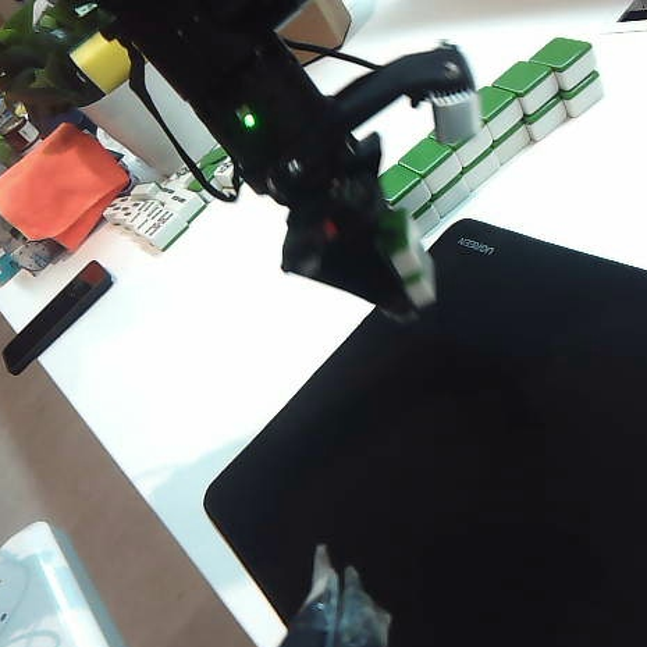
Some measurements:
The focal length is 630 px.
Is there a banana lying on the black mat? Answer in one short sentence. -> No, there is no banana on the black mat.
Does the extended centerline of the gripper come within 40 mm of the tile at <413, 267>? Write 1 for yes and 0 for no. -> 0
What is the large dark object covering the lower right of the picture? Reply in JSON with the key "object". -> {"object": "black mat"}
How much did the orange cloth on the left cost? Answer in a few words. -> Can't tell from the photo.
